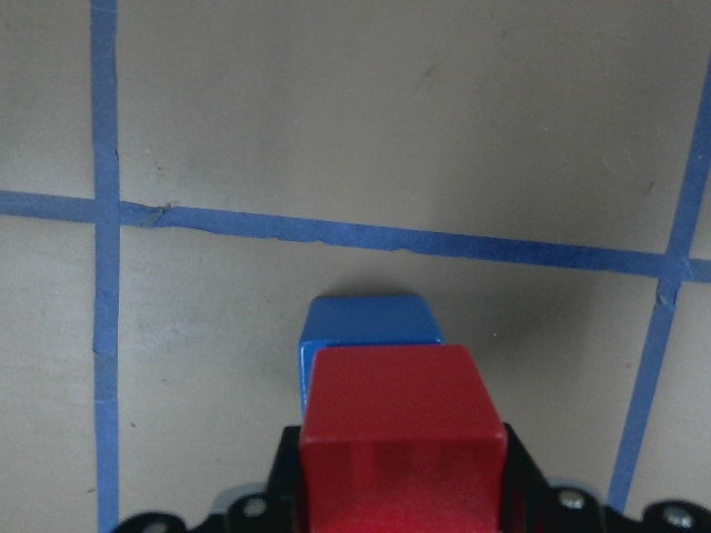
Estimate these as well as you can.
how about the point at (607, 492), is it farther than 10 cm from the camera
yep
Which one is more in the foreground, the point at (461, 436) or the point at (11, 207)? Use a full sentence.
When the point at (461, 436) and the point at (11, 207) are compared by distance to the camera, the closer is the point at (461, 436).
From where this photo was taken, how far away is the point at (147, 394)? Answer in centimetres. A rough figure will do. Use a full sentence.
The distance from the camera to the point at (147, 394) is 23 cm.
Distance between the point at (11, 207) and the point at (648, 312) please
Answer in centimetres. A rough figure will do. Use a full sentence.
The Euclidean distance from the point at (11, 207) to the point at (648, 312) measures 27 cm.
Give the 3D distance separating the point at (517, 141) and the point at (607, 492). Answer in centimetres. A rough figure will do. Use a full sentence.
The point at (517, 141) and the point at (607, 492) are 17 cm apart.
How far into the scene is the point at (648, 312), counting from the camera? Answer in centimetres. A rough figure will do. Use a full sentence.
From the viewpoint of this photo, the point at (648, 312) is 22 cm away.
